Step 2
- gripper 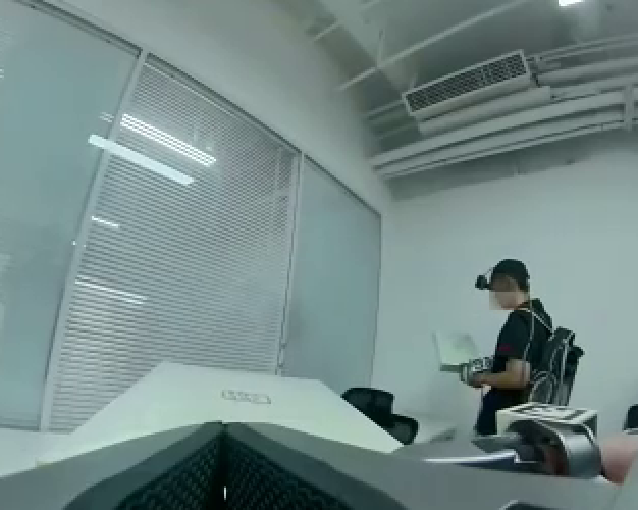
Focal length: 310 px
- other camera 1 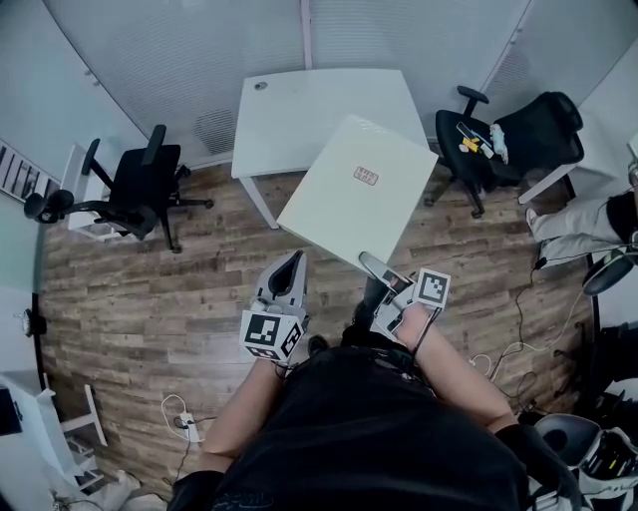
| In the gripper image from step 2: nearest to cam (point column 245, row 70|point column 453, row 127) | point column 245, row 70 |
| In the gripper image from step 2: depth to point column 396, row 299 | 7.8 ft |
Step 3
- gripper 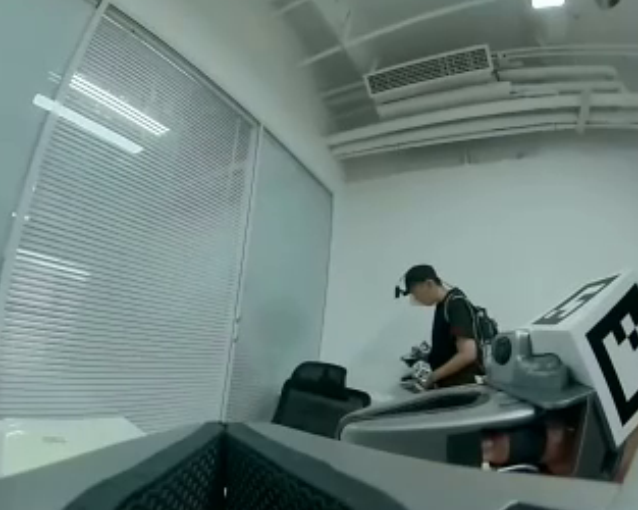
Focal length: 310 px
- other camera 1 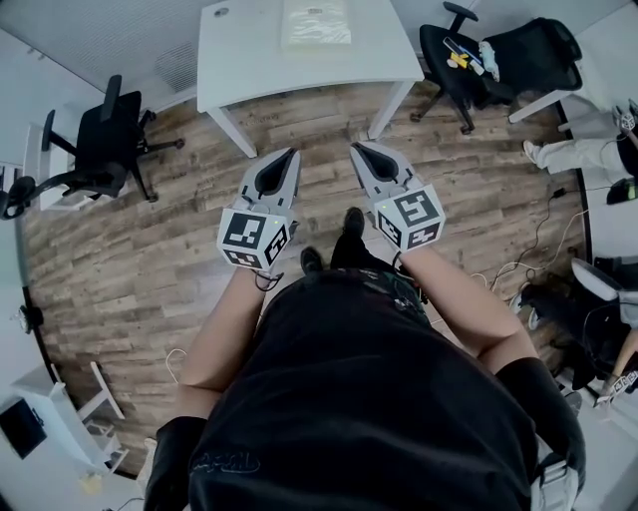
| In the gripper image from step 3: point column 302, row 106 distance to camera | 7.2 ft |
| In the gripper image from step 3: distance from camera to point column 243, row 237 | 5.0 ft |
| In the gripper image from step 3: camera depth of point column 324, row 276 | 7.7 ft |
